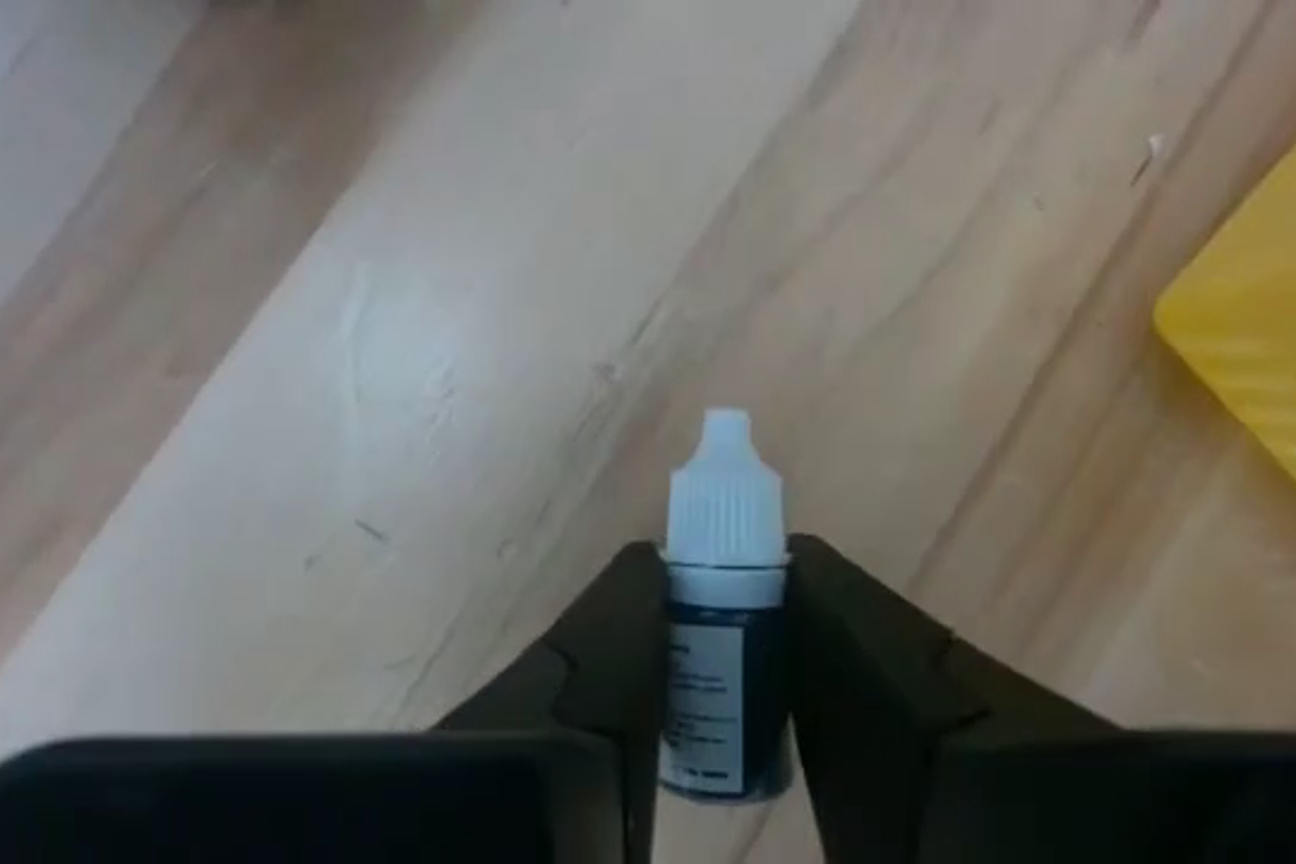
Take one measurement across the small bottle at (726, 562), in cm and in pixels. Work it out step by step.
Actual span: about 4.7 cm
Edges: (726, 409), (726, 800)
Span in pixels = 800 - 409 = 391 px
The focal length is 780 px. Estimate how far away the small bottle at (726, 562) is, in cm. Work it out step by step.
Distance from the camera = focal length * actual span / span in pixels = 780 * 4.7 / 391 = 9.4 cm
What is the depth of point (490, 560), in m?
0.11
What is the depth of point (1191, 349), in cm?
11.5
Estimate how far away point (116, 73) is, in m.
0.10
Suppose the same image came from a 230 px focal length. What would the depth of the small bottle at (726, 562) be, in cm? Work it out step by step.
Distance from the camera = focal length * actual span / span in pixels = 230 * 4.7 / 391 = 2.8 cm
